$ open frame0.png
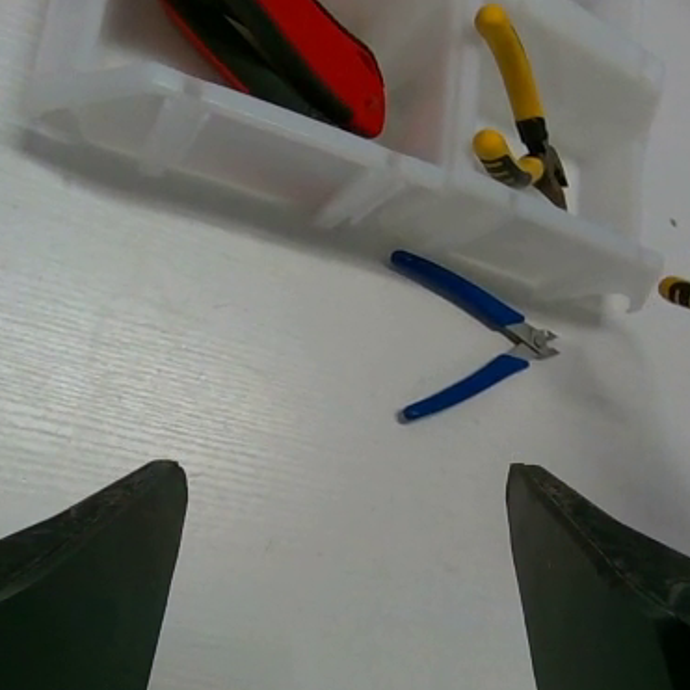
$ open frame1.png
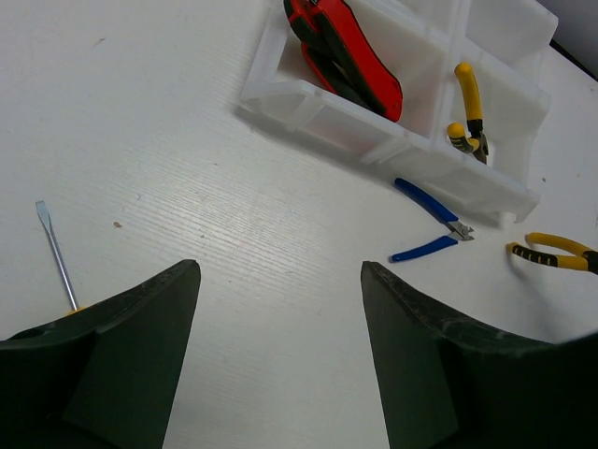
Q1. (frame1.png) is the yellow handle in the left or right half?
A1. right

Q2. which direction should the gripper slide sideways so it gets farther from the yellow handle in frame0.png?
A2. left

